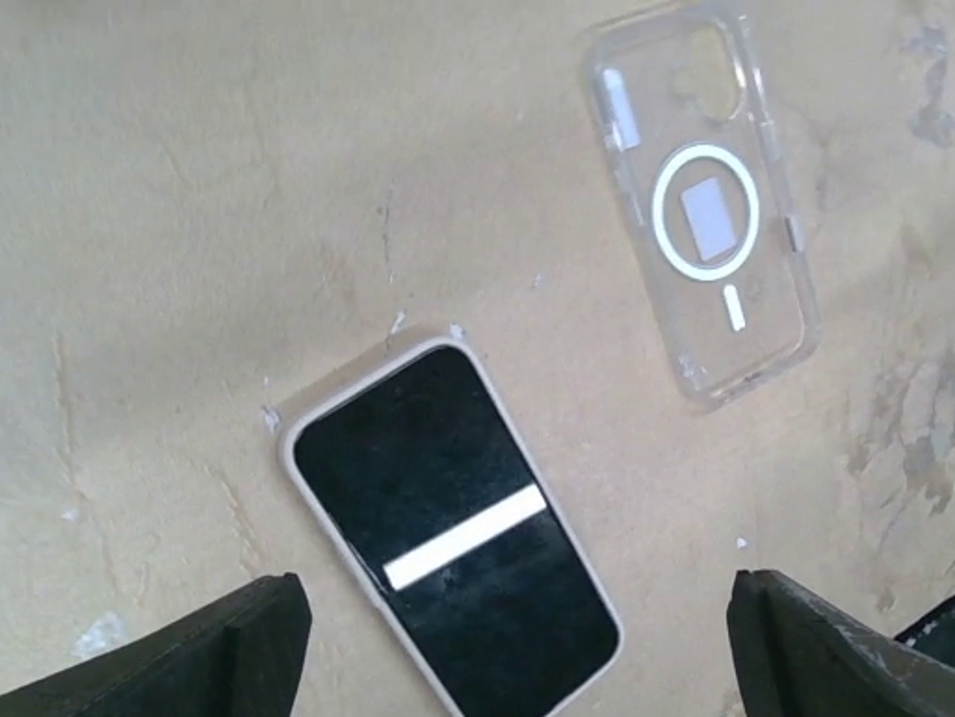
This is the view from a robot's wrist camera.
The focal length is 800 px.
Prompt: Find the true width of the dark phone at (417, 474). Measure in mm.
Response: ~68 mm

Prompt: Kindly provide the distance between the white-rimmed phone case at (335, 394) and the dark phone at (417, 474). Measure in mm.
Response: ~38 mm

